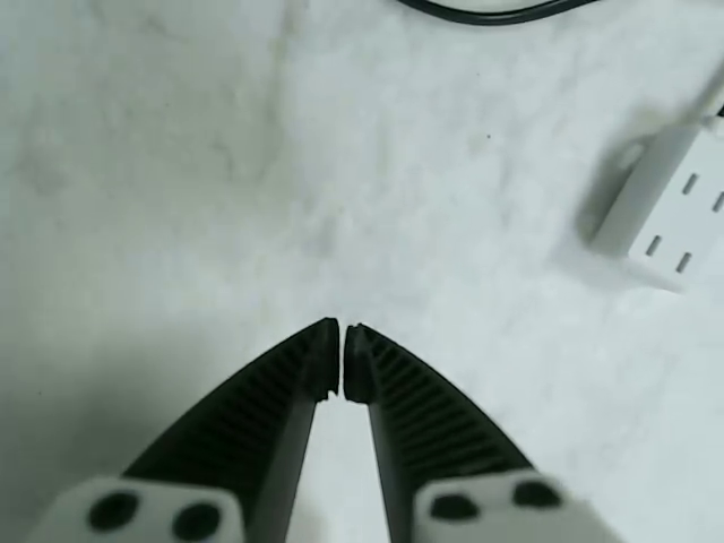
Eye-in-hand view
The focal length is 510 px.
Please report the distance between the lens and the white socket block at [666, 208]. (in centimetres)
16.1
distance from camera to point [372, 476] in centimetres?
19.1
I'd like the distance from the camera to point [313, 206]. (in centimetres)
17.6
Find the distance between point [437, 404] and the camera. (in centimetres)
10.1
need distance point [644, 515] to the white socket block at [666, 208]
(in centimetres)
12.2
Range to point [644, 515] in centimetres?
20.0
